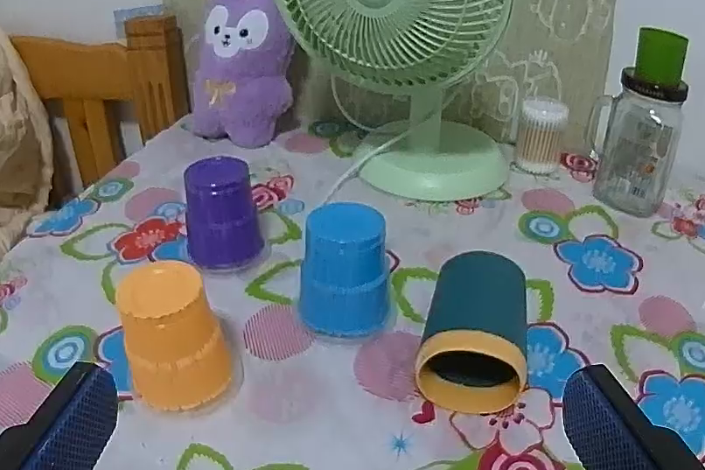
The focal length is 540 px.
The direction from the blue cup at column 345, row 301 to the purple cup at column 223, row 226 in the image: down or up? Up.
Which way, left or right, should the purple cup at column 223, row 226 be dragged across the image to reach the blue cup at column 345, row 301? Right.
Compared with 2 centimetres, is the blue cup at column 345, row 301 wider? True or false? True.
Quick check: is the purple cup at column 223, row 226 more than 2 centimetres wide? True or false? True.
